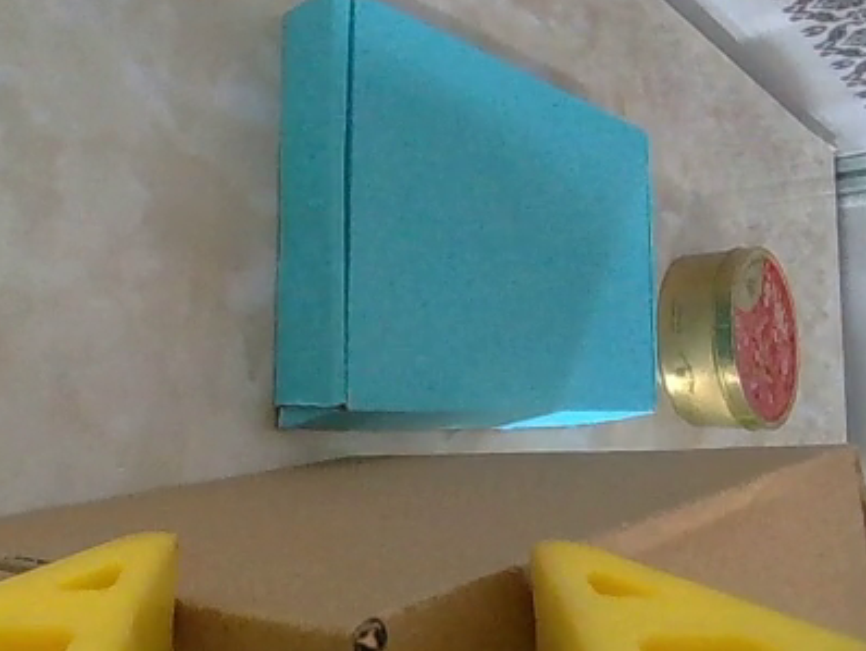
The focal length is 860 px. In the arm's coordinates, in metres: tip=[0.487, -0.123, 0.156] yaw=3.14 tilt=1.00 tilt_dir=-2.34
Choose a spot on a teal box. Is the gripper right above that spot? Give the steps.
Teal box: at (464, 207)
Where the gripper would land: (354, 583)
Error right in the picture ≈ 0.160 m
Error up in the picture ≈ 0.093 m
Picture right, in the arm's axes = (cos(yaw), sin(yaw)) = (cos(3.14), sin(3.14)) = (-1.000, 0.002)
Picture up, in the arm's axes = (-sin(yaw), cos(yaw)) = (-0.002, -1.000)
Move = error right × picture right + error up × picture up = 0.160 × (-1.000, 0.002) + 0.093 × (-0.002, -1.000) = (-0.160, -0.093) m
New position = tip + move = (0.487, -0.123) + (-0.160, -0.093) = (0.327, -0.216) m
Length of the move = √((-0.160)² + (-0.093)²) = 0.185 m
Lined up (within 0.02 m)? 0.185 ≥ 0.02, so no
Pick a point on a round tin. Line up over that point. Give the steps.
Round tin: at (725, 312)
Where the gripper would land: (354, 583)
Error right in the picture ≈ 0.367 m
Error up in the picture ≈ 0.080 m
Picture right, in the arm's axes = (cos(yaw), sin(yaw)) = (cos(3.14), sin(3.14)) = (-1.000, 0.002)
Picture up, in the arm's axes = (-sin(yaw), cos(yaw)) = (-0.002, -1.000)
Move = error right × picture right + error up × picture up = 0.367 × (-1.000, 0.002) + 0.080 × (-0.002, -1.000) = (-0.367, -0.079) m
New position = tip + move = (0.487, -0.123) + (-0.367, -0.079) = (0.120, -0.202) m
Length of the move = √((-0.367)² + (-0.079)²) = 0.375 m
Lined up before moving (within 0.02 m)? 0.375 ≥ 0.02, so no
